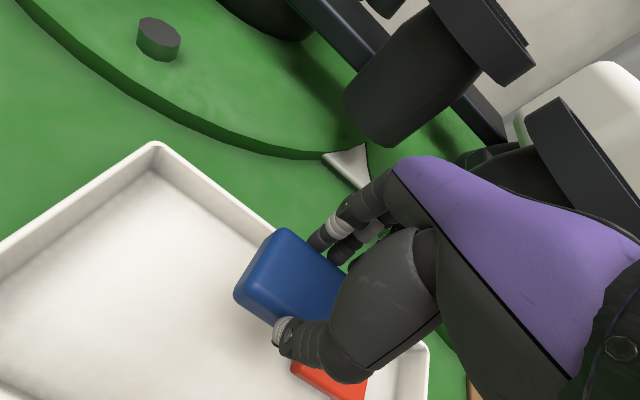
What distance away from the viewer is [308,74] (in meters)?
0.47

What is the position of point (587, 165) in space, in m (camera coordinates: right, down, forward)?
(0.200, -0.026, 0.213)

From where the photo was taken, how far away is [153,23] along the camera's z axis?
29.5cm

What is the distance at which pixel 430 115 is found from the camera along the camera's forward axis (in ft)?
1.11

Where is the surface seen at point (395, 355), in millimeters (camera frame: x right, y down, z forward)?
(23, 48, 87)

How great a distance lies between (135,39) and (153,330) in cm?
28.8

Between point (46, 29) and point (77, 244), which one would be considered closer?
point (77, 244)

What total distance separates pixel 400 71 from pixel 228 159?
0.22 m

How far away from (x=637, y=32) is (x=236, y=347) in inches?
140.17

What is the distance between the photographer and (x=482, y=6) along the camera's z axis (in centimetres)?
23.4

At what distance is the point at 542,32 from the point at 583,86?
2991mm

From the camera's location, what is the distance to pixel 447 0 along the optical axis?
24.7cm

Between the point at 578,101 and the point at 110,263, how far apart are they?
2.041 feet

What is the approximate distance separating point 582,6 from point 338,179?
3321 millimetres

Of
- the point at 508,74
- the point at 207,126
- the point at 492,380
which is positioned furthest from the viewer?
the point at 207,126

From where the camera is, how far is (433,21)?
28.4 cm

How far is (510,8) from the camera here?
8.342ft

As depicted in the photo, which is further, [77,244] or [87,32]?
[87,32]

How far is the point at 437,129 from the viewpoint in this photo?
2.338ft

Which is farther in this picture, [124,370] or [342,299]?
[124,370]

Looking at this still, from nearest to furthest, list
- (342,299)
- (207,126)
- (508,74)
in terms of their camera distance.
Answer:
(342,299)
(508,74)
(207,126)

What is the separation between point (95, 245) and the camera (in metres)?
0.22

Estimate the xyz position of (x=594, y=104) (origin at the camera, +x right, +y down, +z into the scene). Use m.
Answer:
(0.386, -0.134, 0.399)
